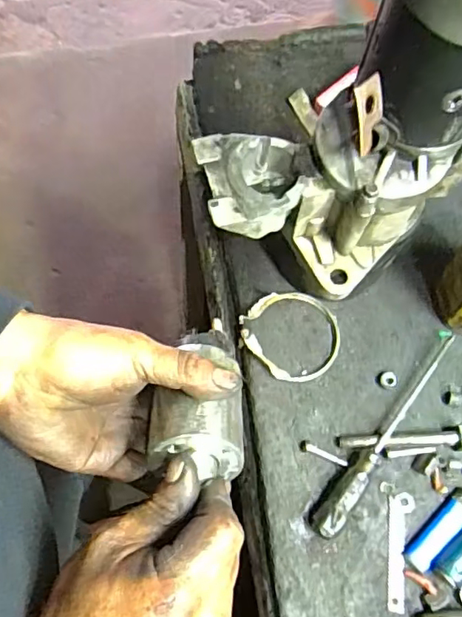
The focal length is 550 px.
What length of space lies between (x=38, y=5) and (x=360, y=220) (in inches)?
70.88

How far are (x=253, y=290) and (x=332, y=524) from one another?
224mm

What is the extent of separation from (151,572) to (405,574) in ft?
0.959

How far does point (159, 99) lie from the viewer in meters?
1.495

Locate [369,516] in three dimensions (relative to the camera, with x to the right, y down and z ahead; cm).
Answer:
(11.9, 17.8, 45.6)

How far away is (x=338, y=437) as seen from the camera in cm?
48.6

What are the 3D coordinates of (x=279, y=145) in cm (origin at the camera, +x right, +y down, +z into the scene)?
(3.3, -10.8, 38.6)

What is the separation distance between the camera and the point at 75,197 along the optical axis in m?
1.402

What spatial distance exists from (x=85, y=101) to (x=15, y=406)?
1360 mm

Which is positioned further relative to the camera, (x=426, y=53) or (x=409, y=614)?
(x=409, y=614)

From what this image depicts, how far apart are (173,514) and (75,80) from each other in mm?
1458

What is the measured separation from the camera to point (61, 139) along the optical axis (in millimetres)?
1465

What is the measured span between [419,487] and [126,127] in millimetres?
1261

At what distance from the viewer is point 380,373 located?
0.508 meters

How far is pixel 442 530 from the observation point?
44.9 centimetres

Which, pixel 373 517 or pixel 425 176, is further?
pixel 373 517

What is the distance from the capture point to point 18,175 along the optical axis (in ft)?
4.602

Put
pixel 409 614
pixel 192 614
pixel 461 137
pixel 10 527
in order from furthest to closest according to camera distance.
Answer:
pixel 409 614 → pixel 461 137 → pixel 10 527 → pixel 192 614

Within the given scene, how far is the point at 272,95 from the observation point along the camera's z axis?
2.005 feet

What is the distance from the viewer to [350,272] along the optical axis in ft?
1.355

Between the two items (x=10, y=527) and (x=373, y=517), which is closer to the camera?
(x=10, y=527)

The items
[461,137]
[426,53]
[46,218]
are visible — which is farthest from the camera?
[46,218]

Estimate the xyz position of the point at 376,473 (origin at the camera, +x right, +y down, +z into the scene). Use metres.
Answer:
(0.128, 0.146, 0.471)
